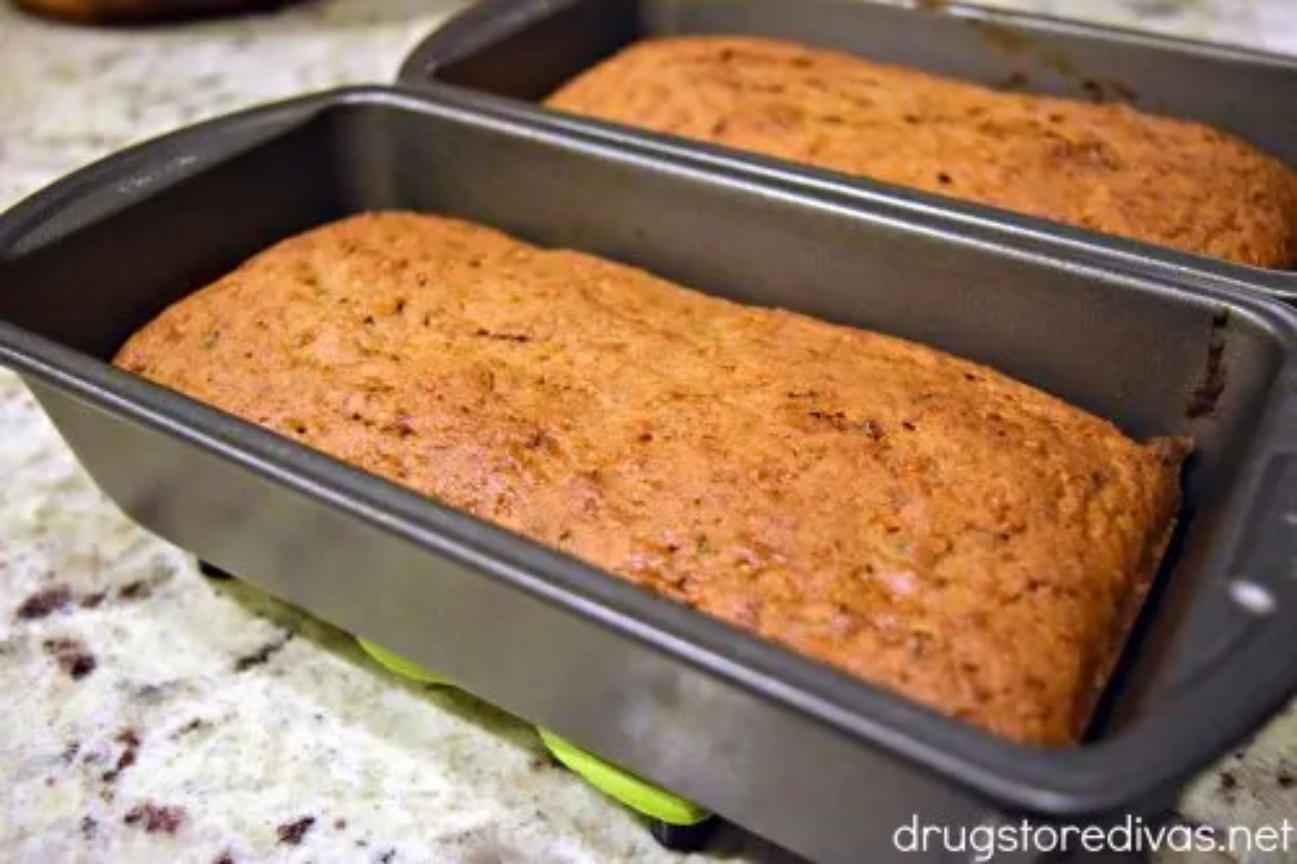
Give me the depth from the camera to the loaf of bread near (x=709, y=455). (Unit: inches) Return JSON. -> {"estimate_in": 14}
